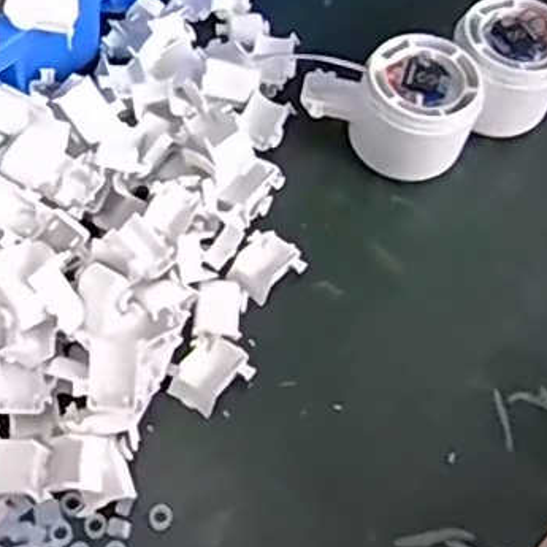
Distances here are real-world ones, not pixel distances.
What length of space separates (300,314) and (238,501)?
0.09 m

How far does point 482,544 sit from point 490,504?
0.68 inches

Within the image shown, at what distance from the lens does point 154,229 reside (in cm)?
39.6

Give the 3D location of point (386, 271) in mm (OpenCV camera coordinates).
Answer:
(54, -2, 441)

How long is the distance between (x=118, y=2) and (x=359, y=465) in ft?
0.91

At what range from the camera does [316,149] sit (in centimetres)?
46.2

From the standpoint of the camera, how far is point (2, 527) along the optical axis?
35.2cm

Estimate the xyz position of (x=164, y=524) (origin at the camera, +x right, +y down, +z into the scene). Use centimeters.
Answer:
(-4.4, 9.9, 36.4)

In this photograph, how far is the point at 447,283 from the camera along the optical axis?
17.48 inches

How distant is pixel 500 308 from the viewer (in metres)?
0.44

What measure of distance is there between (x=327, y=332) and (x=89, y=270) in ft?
0.37

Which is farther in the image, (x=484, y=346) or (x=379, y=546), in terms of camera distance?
(x=484, y=346)

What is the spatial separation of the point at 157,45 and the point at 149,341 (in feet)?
0.57

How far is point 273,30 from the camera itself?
49.2 centimetres

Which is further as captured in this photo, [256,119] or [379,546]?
[256,119]

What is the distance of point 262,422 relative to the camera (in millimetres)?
392

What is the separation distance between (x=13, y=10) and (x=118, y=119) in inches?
3.04

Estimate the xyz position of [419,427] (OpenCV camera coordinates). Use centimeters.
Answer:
(6.2, 6.6, 40.3)

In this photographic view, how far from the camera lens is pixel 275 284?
0.42 m

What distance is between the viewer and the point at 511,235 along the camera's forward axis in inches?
18.28
